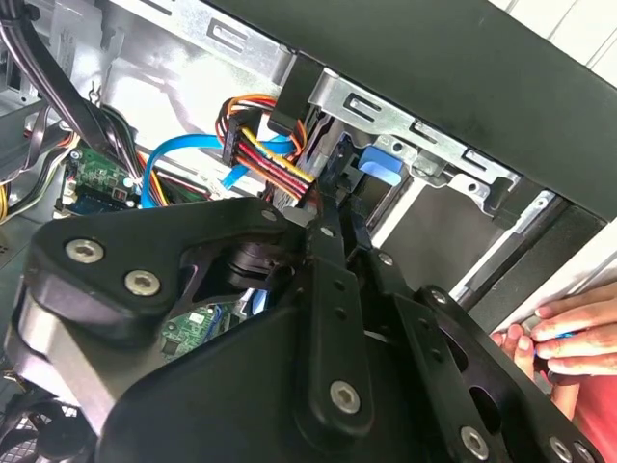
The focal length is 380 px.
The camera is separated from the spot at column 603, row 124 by 12.3 centimeters.
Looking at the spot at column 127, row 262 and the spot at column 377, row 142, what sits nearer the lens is the spot at column 127, row 262.
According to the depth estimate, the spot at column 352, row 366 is 7.2 centimeters from the camera.
